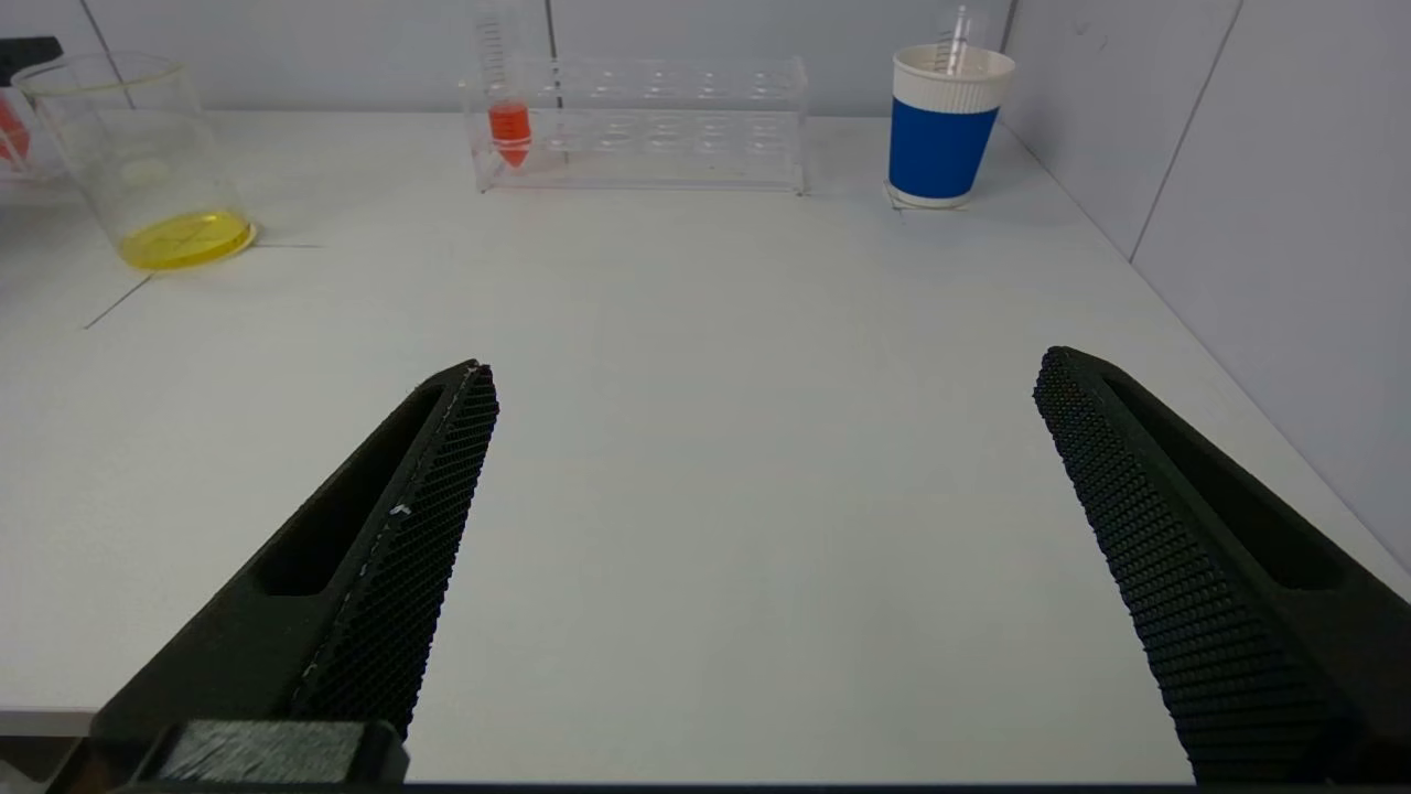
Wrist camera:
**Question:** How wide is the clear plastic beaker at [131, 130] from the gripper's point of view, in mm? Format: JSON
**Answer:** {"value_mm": 75}

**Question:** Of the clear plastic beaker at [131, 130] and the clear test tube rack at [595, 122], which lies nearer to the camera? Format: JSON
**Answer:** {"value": "clear plastic beaker"}

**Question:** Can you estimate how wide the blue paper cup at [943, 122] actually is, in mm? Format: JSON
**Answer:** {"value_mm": 64}

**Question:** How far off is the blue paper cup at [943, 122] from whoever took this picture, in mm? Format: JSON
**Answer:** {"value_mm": 457}

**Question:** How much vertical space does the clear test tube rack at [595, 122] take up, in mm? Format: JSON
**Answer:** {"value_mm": 32}

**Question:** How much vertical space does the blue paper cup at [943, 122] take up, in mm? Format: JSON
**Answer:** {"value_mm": 91}

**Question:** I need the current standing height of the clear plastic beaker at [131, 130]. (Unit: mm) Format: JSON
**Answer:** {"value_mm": 105}

